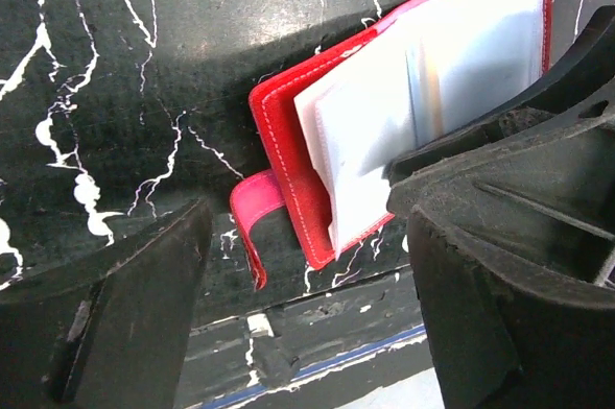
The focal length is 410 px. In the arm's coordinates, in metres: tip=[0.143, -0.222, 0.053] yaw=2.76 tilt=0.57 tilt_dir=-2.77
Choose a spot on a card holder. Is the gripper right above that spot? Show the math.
Card holder: at (292, 174)
Going straight down, the gripper lands at: (279, 177)
Offset right in the picture: about 0.006 m
Offset up in the picture: about 0.000 m
Picture right, in the arm's axes = (cos(yaw), sin(yaw)) = (cos(2.76), sin(2.76)) = (-0.928, 0.372)
Picture up, in the arm's axes = (-sin(yaw), cos(yaw)) = (-0.372, -0.928)
Move = offset right * picture right + offset up * picture up = 0.006 * (-0.928, 0.372) + 0.000 * (-0.372, -0.928) = (-0.006, 0.002) m
Goal = tip + move = (0.143, -0.222) + (-0.006, 0.002) = (0.137, -0.220) m
Length of the move = sqrt((-0.006)^2 + 0.002^2) = 0.006 m
Lined up (within 0.02 m)? 0.006 < 0.02, so yes
